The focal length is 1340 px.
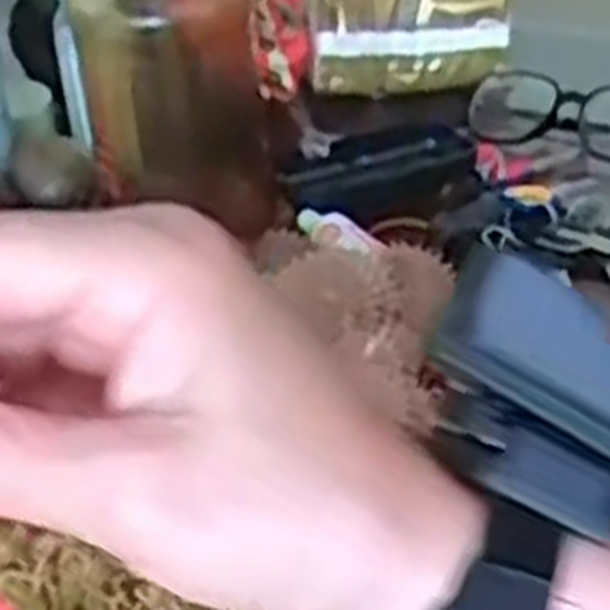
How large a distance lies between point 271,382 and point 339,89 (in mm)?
591

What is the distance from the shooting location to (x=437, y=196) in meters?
0.75

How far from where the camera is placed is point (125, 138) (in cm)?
66.4

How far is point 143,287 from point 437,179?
51.4cm

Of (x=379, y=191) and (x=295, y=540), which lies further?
(x=379, y=191)

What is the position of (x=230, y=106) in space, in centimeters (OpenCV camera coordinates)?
(-3.7, -10.0, 68.7)

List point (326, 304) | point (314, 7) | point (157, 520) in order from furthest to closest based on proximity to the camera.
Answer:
point (314, 7)
point (326, 304)
point (157, 520)

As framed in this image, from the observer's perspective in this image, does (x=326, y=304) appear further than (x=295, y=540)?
Yes

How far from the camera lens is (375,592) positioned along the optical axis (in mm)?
255

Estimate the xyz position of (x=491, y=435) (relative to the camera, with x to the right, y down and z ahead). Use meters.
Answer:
(0.037, 0.026, 0.260)

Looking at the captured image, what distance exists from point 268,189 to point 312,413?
45.5cm

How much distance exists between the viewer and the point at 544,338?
0.26 meters

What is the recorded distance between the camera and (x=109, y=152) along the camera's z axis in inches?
26.44

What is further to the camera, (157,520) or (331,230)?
(331,230)

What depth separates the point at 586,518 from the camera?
259 millimetres

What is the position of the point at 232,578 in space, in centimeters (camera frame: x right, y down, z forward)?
(-1.4, 5.1, 25.0)

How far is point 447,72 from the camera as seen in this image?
0.82 m

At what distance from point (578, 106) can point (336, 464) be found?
0.58 m

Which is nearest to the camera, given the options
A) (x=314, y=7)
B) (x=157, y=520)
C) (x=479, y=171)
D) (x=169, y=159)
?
(x=157, y=520)

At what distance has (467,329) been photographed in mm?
258

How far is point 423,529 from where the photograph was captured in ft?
0.84

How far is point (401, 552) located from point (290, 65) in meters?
0.59

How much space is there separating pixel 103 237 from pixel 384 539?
0.08 metres
